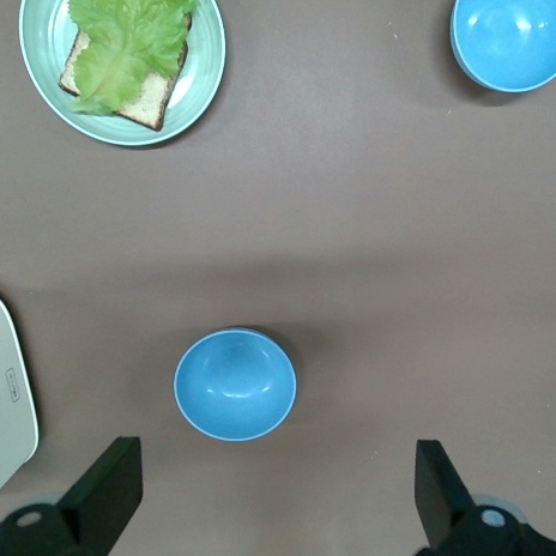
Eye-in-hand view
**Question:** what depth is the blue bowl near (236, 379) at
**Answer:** The depth is 56.1 centimeters.

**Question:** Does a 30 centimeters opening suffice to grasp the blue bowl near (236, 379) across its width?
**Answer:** Yes

